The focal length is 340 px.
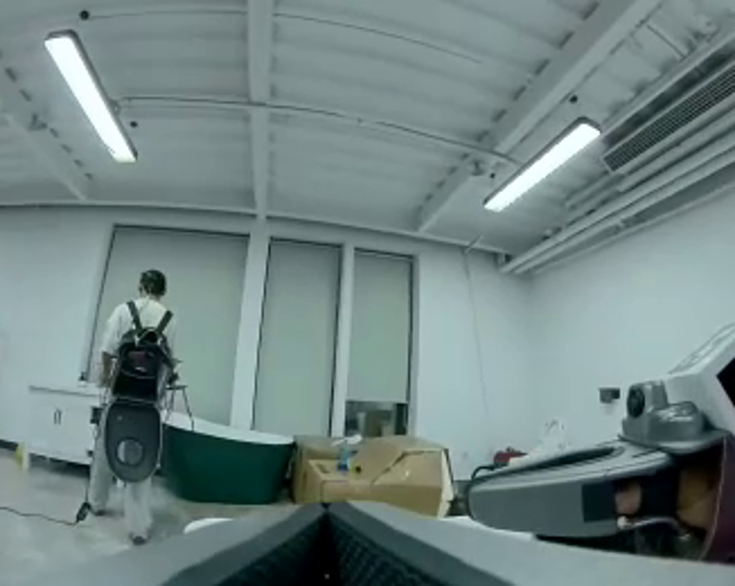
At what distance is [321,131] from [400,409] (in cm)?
288.8

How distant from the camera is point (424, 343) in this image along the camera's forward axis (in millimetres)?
3842

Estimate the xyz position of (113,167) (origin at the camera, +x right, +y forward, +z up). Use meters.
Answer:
(-2.543, 2.885, 1.381)

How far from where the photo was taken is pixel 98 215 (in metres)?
3.201

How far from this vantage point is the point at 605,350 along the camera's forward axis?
130.05 inches

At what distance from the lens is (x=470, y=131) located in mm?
2687

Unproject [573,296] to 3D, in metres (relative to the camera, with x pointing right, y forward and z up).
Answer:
(2.449, 3.838, 0.008)

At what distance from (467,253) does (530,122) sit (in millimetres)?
2173

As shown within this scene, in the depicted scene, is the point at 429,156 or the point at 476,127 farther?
the point at 429,156

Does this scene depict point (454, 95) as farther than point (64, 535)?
Yes

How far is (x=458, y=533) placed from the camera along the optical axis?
0.241 feet

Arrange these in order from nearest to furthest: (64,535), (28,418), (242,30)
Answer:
(64,535) → (242,30) → (28,418)

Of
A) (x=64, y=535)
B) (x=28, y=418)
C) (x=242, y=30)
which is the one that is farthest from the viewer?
(x=28, y=418)

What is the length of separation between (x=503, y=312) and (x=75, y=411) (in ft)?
15.763

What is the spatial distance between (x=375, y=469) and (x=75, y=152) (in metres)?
3.910

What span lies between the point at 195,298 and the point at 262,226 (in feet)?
3.639

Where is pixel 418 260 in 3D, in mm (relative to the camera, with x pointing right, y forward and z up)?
(608, 4121, 395)

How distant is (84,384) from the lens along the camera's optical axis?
246.3 cm

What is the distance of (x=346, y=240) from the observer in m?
3.973

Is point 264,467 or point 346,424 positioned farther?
point 346,424

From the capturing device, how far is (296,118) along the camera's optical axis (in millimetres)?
2535

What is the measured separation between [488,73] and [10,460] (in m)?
5.099

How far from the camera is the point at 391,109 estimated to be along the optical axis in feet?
8.145
